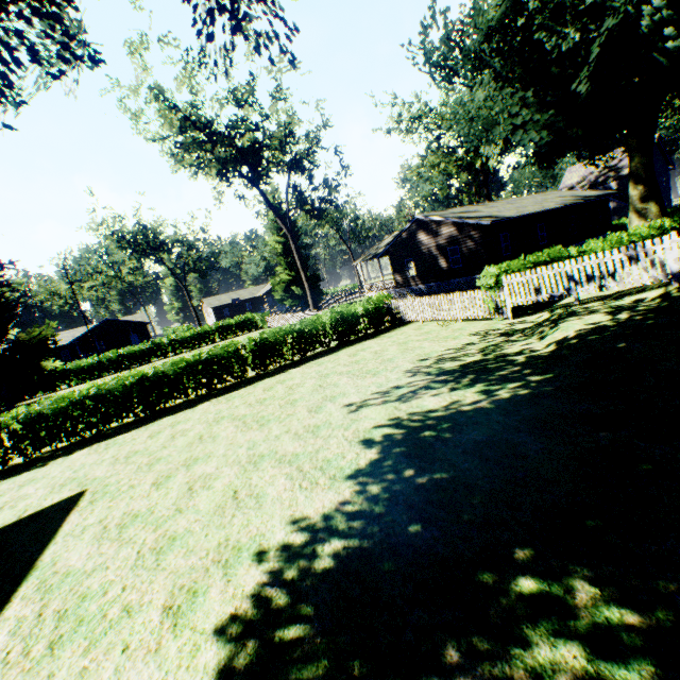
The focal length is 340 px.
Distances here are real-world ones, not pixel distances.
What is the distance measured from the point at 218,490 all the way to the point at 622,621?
19.8ft

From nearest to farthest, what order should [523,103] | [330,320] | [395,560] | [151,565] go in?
1. [395,560]
2. [151,565]
3. [330,320]
4. [523,103]

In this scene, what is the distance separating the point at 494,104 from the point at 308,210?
16.8 meters

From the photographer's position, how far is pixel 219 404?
12.7 metres

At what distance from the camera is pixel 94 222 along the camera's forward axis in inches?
1857

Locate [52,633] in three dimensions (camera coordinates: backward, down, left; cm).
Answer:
(-422, 365, 357)

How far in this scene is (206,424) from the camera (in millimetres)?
10719

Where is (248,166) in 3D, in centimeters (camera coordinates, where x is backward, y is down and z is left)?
(-2822, -1442, 763)

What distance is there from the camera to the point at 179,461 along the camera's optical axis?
8.42m

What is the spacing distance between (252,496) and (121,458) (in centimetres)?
593

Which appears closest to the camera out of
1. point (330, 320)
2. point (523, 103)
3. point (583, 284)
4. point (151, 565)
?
point (151, 565)

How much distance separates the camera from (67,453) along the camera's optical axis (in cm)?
1154

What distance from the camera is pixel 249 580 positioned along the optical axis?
4246 millimetres

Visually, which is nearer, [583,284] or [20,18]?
[20,18]

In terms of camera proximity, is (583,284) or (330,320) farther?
(330,320)

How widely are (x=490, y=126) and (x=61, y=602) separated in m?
33.3

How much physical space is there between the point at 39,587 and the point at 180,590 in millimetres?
2650

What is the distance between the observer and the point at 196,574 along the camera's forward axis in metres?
4.58

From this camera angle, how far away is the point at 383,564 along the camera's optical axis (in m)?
3.97

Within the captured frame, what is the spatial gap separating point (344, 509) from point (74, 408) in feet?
41.8

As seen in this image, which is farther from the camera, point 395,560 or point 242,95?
point 242,95

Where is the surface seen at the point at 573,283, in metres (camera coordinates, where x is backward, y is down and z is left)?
(-11.39, -1.90, -7.81)

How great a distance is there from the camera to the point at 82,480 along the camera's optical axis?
881 centimetres
